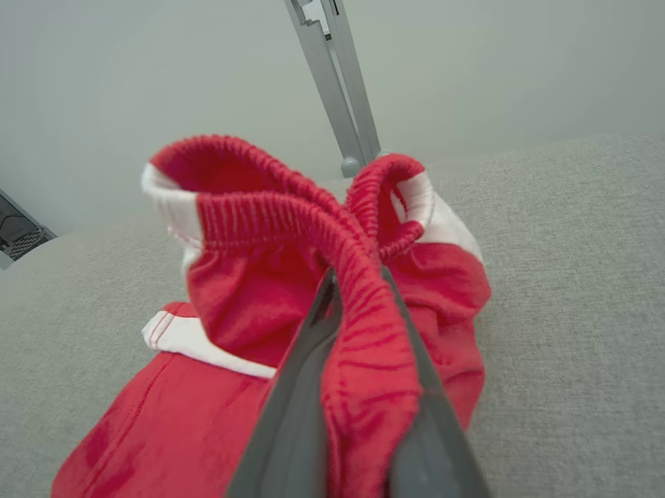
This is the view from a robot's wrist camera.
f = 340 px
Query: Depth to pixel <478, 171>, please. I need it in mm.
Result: about 302 millimetres
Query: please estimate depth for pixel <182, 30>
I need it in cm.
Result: about 54.9 centimetres
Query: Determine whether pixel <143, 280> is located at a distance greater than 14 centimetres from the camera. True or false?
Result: true
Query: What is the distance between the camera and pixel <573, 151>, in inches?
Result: about 11.2 inches
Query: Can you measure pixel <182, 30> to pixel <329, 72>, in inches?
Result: about 9.6 inches
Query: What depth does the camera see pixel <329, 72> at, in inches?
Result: about 21.7 inches
